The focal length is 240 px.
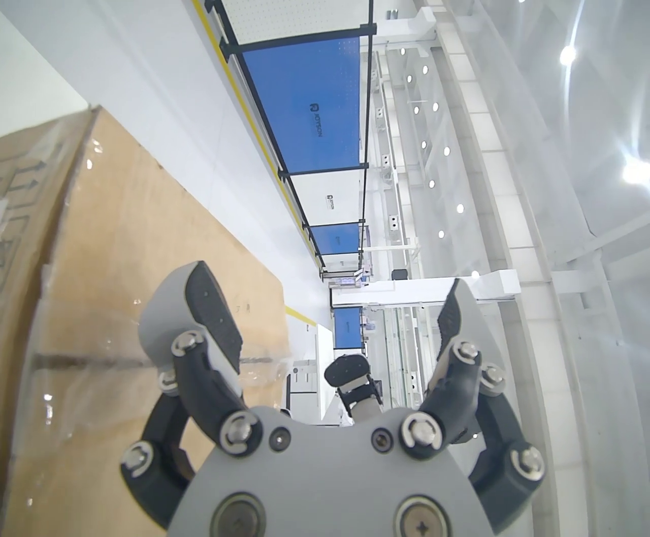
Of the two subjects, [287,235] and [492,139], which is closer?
[287,235]

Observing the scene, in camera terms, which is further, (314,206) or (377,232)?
(377,232)

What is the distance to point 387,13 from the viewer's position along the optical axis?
827.1 cm

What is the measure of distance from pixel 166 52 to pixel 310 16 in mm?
1084

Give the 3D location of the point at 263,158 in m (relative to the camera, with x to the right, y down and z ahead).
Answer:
(-0.748, -1.202, 2.636)

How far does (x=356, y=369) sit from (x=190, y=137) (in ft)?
5.420

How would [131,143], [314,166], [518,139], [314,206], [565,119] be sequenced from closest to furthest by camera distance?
[131,143], [314,166], [314,206], [565,119], [518,139]

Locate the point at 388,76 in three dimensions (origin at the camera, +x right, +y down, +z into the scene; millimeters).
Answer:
(2372, -8103, 9949)

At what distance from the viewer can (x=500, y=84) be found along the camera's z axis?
8.149m

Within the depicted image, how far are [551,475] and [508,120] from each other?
11.366m

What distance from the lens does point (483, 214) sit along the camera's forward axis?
860.0 cm

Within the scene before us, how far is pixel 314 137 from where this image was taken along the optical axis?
2.647 meters

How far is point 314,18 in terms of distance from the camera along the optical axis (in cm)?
165.2

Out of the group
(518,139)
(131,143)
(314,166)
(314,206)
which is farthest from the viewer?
(518,139)

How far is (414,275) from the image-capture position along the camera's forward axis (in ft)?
30.612

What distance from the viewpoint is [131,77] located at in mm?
975

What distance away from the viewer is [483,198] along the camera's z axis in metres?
8.551

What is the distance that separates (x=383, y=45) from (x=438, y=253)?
8204 mm

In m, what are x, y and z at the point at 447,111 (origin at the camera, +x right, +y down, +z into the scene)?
(4.469, -6.088, 9.174)

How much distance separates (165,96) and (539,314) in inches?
381.38

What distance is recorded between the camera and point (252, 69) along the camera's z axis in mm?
1978

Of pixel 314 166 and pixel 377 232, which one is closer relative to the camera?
pixel 314 166

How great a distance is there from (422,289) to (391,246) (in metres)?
2.142
